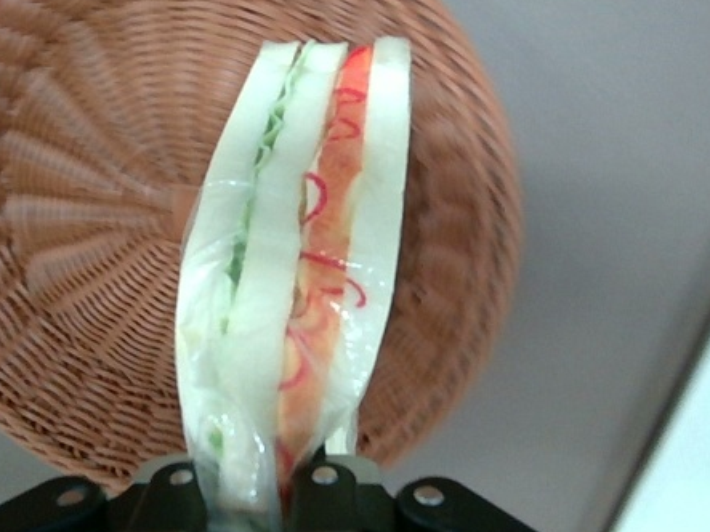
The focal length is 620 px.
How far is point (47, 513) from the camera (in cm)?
10.4
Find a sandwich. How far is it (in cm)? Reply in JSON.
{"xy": [290, 270], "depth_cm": 14.3}
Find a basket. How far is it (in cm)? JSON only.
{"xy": [44, 204], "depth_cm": 32.3}
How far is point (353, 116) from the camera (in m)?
0.165
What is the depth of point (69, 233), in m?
0.325
